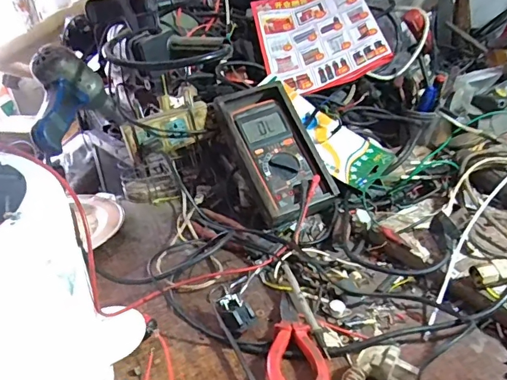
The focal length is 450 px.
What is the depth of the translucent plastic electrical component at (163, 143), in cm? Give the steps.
Edges: (123, 140), (206, 115)
Physical span ~ 12.6 cm
Apparent span = sqrt((206 - 123)**2 + (140 - 115)**2) = 87 px
Depth = focal length * physical span / apparent span = 450 * 12.6 / 87 = 65.2 cm
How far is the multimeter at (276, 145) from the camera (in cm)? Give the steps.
Edges: (246, 89), (311, 213)
Physical span ~ 20.2 cm
Apparent span = sqrt((311 - 246)**2 + (213 - 89)**2) = 140 px
Depth = focal length * physical span / apparent span = 450 * 20.2 / 140 = 64.9 cm
